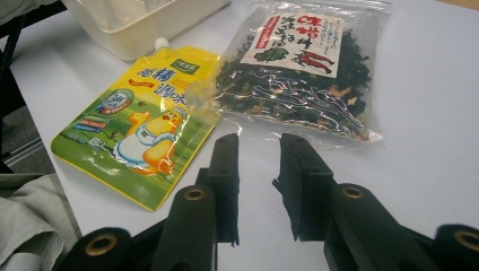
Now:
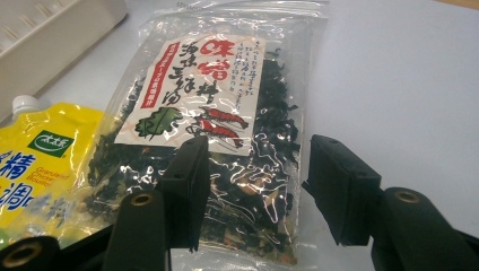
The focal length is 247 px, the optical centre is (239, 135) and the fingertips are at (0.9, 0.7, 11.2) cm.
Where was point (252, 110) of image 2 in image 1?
[336, 56]
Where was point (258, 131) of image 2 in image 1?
[341, 67]
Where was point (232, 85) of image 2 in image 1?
[321, 41]
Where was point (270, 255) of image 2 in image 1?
[350, 134]
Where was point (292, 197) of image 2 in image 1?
[365, 103]
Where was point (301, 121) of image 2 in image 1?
[371, 66]
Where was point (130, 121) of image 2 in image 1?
[249, 54]
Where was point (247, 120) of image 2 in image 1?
[333, 61]
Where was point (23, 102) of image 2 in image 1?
[163, 41]
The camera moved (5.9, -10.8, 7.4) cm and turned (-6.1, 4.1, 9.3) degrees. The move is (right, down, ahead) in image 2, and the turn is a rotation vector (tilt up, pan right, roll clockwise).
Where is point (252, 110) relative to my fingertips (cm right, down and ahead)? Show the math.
Same point in image 1: (336, 56)
Lens distortion: small
Corrected for the turn = (336, 56) rotated by (6.1, -4.1, -9.3) degrees = (304, 14)
Parallax in y = 14 - 110 = -96 px
Pixels from centre = 14 - 135 = -121 px
Depth = (focal length · move down - pixels from centre · move ahead) / parallax = (247 · (-10.8) - (-121) · 7.4) / (-96) = (-2667.6 - (-895.4)) / (-96) = -1772.2 / (-96) = 18.5 cm
Right of the camera = (x - centre x) · depth / focal length = (252 - 239) · 18.5 / 247 = 1.0 cm
Down from the camera = (y - centre y) · depth / focal length = (110 - 135) · 18.5 / 247 = -1.9 cm
From the fingertips = (right, down, depth) - fingertips = (1.0, -1.9, 18.5) - (0.9, 0.7, 11.2) = (0.1, -2.6, 7.3) cm
If I closed now, would that point be between the fingertips? no
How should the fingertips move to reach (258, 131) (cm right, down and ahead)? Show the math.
Same point in image 1: (341, 67)
Lens distortion: small
Corrected for the turn = (341, 67) rotated by (6.1, -4.1, -9.3) degrees = (310, 25)
Parallax in y = 25 - 131 = -106 px
Pixels from centre = 25 - 135 = -110 px
Depth = (focal length · move down - pixels from centre · move ahead) / parallax = (247 · (-10.8) - (-110) · 7.4) / (-106) = (-2667.6 - (-814)) / (-106) = -1853.6 / (-106) = 17.5 cm
Right of the camera = (x - centre x) · depth / focal length = (258 - 239) · 17.5 / 247 = 1.3 cm
Down from the camera = (y - centre y) · depth / focal length = (131 - 135) · 17.5 / 247 = -0.3 cm
From the fingertips = (right, down, depth) - fingertips = (1.3, -0.3, 17.5) - (0.9, 0.7, 11.2) = (0.4, -1.0, 6.3) cm
If I closed now, would that point be between the fingertips? no
